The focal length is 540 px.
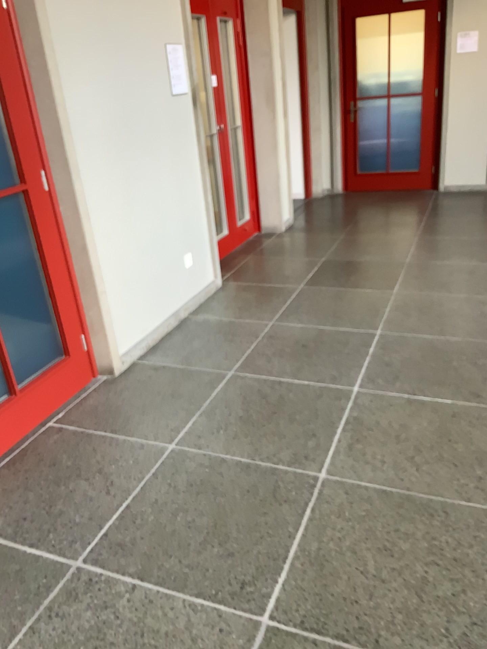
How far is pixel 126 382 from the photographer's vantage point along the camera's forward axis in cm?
305

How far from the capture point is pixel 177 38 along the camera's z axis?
3.55m

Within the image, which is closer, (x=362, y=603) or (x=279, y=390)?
(x=362, y=603)

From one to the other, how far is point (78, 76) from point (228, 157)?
2357 mm

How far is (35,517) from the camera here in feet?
6.92

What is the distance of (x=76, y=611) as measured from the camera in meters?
1.71

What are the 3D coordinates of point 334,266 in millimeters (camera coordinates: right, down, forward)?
(747, -466, 4500)

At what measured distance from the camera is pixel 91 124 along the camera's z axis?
2809mm

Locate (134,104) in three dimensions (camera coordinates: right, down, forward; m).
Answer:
(-0.63, -1.26, 3.14)

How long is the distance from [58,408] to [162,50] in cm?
225

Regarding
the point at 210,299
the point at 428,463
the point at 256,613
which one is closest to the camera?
the point at 256,613

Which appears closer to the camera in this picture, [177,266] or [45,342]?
[45,342]

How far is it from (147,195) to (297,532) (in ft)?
7.30

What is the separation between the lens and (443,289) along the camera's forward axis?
12.6ft

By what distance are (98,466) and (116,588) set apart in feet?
2.21

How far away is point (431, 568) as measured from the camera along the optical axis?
1751 millimetres

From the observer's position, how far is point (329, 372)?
2939 millimetres

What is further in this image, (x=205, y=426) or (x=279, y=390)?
(x=279, y=390)

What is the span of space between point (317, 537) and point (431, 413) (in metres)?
0.93

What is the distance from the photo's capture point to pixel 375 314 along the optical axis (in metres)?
3.57

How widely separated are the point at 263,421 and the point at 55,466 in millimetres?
954

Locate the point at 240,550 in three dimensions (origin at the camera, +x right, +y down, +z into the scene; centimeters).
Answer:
(-1, 79, 188)

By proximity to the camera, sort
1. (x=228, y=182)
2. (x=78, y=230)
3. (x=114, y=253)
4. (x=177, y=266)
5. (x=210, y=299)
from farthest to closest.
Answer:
(x=228, y=182), (x=210, y=299), (x=177, y=266), (x=114, y=253), (x=78, y=230)
